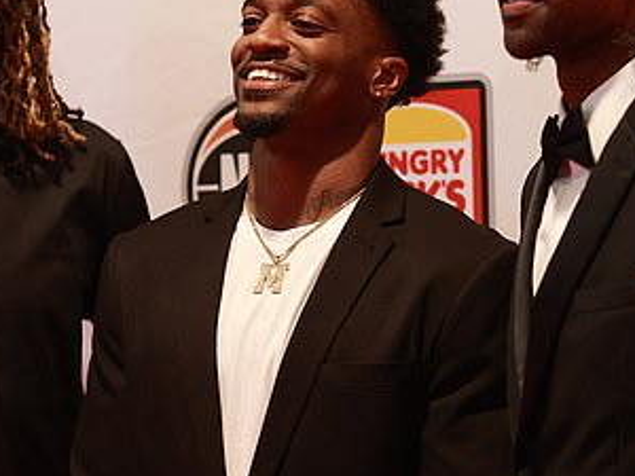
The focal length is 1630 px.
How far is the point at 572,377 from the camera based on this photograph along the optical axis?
197cm

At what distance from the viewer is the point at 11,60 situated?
281 centimetres

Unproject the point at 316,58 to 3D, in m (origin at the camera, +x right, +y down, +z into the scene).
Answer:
(0.00, -0.28, 2.52)

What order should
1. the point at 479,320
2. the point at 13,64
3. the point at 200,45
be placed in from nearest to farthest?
the point at 479,320 → the point at 13,64 → the point at 200,45

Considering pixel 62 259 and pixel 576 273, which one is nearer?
pixel 576 273

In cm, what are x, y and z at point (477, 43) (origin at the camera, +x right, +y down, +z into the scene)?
(31, -38, 318)

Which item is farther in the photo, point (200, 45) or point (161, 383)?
point (200, 45)

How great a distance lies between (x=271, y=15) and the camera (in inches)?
101

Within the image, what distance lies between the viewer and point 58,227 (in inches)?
107

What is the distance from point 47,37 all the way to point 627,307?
55.3 inches

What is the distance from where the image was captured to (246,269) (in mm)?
2494

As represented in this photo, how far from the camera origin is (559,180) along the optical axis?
2.20 m

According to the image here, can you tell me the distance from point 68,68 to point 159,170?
296mm

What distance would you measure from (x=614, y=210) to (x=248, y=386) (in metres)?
0.67

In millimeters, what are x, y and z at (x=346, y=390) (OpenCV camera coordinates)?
(40, 216, 2322)

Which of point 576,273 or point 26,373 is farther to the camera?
point 26,373

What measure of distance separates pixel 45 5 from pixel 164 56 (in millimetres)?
263

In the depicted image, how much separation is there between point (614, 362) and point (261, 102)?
80cm

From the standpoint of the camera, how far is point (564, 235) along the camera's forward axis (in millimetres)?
2022

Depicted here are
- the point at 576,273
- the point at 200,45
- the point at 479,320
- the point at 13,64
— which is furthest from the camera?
the point at 200,45

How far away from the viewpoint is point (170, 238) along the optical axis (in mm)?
2571

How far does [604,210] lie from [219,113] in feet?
4.83

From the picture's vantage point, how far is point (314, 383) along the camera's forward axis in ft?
7.65
